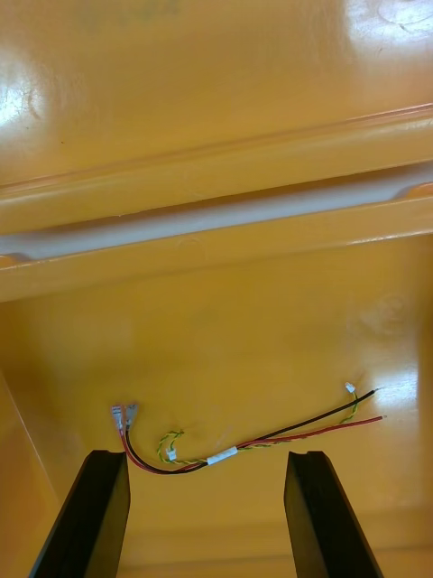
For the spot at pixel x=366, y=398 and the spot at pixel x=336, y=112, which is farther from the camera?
spot at pixel x=366, y=398
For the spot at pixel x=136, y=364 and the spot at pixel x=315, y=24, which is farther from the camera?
spot at pixel x=136, y=364
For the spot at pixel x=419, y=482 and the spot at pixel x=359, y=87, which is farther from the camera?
spot at pixel x=419, y=482
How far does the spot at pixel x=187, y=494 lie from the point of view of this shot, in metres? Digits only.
0.268
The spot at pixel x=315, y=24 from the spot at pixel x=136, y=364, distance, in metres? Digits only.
0.208
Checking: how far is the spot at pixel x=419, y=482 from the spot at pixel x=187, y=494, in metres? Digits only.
0.172
